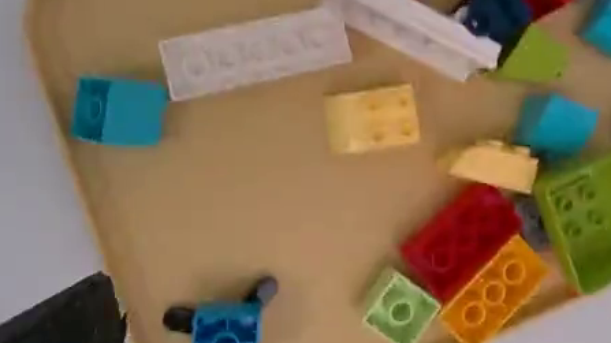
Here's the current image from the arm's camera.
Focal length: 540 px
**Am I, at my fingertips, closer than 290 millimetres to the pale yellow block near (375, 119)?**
Yep

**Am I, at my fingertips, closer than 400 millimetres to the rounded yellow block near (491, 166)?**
Yep

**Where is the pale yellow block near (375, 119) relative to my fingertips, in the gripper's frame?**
2 millimetres to the left, 60 millimetres down, 185 millimetres forward

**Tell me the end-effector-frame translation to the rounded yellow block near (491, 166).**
60 millimetres to the right, 82 millimetres down, 174 millimetres forward

